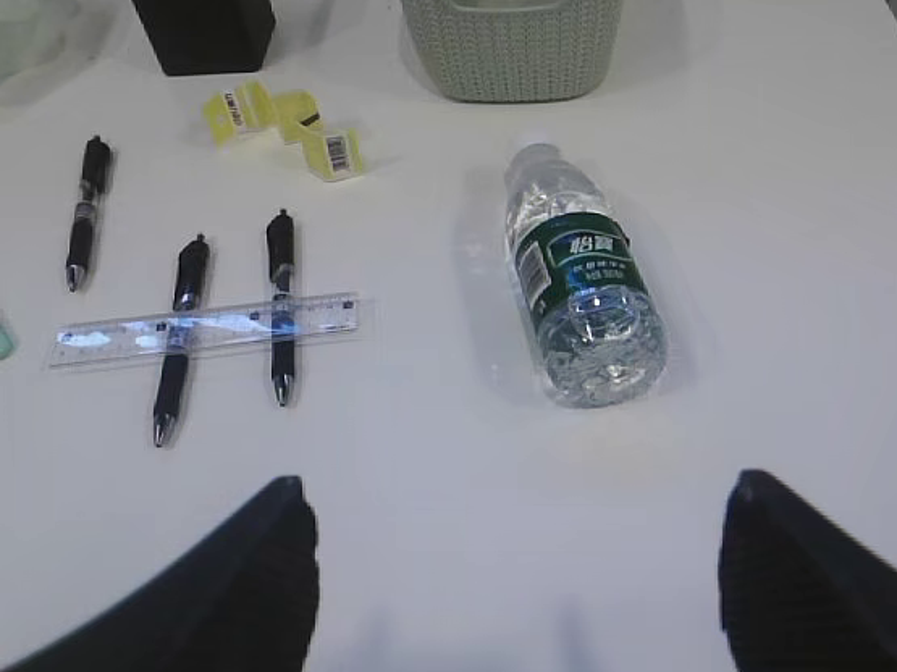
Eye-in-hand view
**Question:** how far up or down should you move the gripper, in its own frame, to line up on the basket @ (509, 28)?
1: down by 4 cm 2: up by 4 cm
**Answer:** 2: up by 4 cm

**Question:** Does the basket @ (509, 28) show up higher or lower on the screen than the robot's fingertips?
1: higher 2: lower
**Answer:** 1: higher

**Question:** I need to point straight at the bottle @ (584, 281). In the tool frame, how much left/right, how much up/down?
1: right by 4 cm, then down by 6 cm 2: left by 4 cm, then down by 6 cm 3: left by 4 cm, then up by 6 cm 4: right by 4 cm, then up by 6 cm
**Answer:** 1: right by 4 cm, then down by 6 cm

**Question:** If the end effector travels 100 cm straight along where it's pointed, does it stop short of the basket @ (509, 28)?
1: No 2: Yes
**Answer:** 1: No

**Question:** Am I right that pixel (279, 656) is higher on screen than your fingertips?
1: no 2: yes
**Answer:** 1: no

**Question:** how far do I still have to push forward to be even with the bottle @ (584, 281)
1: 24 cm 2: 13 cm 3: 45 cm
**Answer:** 1: 24 cm

